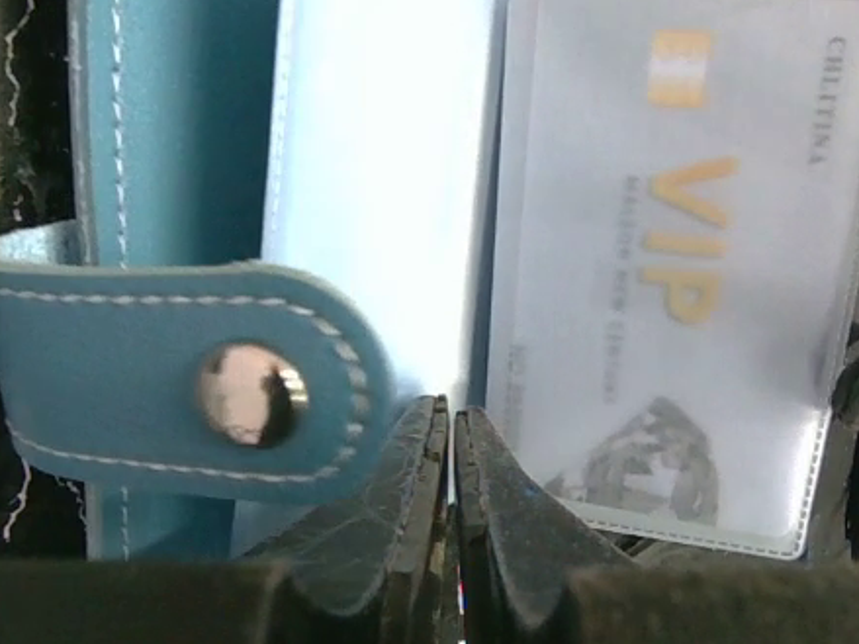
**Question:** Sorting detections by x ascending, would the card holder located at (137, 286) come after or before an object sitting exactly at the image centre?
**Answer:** Before.

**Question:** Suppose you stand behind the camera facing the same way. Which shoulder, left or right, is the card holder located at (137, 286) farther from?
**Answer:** Right.

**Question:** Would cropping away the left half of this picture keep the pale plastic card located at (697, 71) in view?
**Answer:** Yes.

